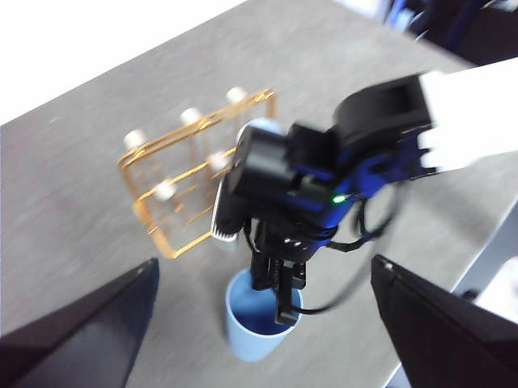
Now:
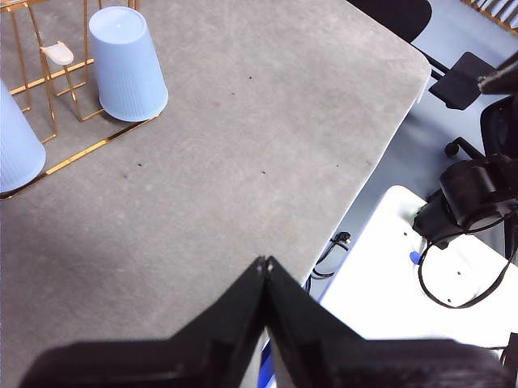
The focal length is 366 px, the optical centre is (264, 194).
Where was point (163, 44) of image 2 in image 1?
hidden
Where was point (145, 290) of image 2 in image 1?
hidden
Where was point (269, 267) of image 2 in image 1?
on the gripper
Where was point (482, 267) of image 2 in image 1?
out of view
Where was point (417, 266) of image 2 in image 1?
out of view
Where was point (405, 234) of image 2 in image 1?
out of view
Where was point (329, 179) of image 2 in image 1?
[440, 252]
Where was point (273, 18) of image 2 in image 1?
hidden
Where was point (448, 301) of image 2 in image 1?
out of view
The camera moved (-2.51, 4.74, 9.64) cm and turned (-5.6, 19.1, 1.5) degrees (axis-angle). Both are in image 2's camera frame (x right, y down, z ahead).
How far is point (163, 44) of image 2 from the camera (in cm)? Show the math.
Same point in image 1: hidden, so can't triangulate
Depth by eye ≈ 58.9 cm
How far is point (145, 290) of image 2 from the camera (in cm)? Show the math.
Same point in image 1: hidden, so can't triangulate
Depth by eye ≈ 40.0 cm
